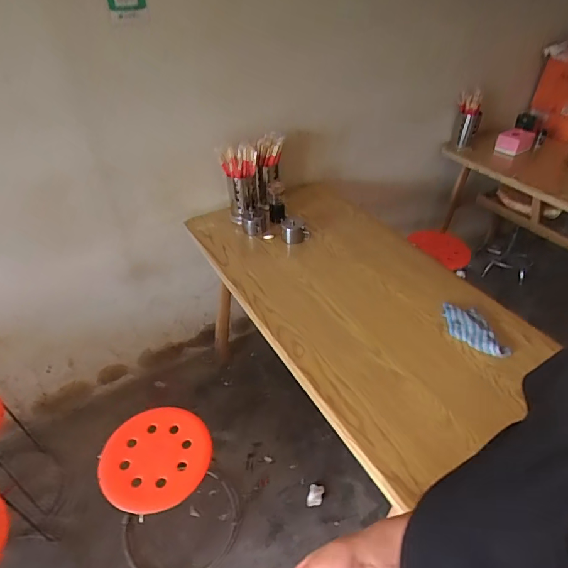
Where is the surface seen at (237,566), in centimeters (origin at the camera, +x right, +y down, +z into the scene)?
(-14.1, 85.2, 127.3)

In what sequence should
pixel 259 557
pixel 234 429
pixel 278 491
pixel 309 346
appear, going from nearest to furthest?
pixel 309 346
pixel 259 557
pixel 278 491
pixel 234 429

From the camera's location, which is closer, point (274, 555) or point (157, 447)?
point (157, 447)

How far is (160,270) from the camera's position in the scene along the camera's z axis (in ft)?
5.37

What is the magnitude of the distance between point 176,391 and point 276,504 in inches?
25.11

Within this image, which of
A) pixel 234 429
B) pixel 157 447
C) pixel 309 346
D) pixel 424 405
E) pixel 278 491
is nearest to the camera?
pixel 424 405

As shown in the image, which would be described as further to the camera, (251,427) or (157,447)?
(251,427)

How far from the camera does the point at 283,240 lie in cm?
135.2

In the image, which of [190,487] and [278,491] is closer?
[190,487]

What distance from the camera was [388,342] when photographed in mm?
1040

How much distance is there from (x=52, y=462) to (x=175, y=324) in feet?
2.16

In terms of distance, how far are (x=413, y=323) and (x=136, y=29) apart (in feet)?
3.54

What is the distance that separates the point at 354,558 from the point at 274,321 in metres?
0.71

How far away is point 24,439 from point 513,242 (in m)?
2.24

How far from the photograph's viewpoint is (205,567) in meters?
1.26

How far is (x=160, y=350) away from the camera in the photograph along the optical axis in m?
1.78

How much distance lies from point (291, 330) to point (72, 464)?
3.570 ft

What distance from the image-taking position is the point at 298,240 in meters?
1.33

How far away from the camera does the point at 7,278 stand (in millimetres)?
1395

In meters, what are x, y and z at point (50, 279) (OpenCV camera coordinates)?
(-0.810, -0.014, 1.465)

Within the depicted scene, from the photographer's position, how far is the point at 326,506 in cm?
140.5

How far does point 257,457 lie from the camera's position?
5.049 ft

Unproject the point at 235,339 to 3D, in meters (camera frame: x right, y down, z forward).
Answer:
(-0.222, 0.254, 1.925)
